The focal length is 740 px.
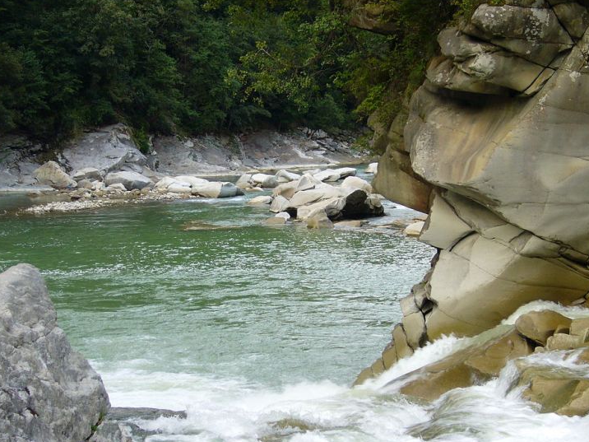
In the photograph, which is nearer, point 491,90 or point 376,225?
point 491,90

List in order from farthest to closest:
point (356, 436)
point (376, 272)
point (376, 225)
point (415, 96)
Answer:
point (376, 225), point (376, 272), point (415, 96), point (356, 436)

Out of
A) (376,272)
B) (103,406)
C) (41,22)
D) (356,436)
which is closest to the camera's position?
(103,406)

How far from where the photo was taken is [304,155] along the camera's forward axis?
2314 inches

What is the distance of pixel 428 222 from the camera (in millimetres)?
9479

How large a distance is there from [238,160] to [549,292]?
47.0 metres

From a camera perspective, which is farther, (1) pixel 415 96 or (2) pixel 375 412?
(1) pixel 415 96

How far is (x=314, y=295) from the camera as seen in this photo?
45.3 feet

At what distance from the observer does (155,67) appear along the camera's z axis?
165ft

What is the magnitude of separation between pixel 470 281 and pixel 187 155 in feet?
141

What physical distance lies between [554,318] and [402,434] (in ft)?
6.47

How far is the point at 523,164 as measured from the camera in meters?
7.71

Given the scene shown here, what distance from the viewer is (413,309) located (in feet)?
30.9

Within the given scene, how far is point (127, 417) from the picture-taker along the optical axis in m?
6.94

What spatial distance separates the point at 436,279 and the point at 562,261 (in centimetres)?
160

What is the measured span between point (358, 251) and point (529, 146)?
10.8m

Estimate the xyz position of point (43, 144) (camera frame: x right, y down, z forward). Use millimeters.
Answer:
(-14970, -4557, 43496)

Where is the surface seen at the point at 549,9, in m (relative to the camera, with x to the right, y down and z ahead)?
(2.60, -2.16, 7.54)

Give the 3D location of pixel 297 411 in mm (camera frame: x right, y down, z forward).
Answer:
(27, 1846, 7143)

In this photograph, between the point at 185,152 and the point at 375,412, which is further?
the point at 185,152

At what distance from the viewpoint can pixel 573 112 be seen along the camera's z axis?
7582 millimetres

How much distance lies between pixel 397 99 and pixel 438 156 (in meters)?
2.39

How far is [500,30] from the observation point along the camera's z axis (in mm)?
7522
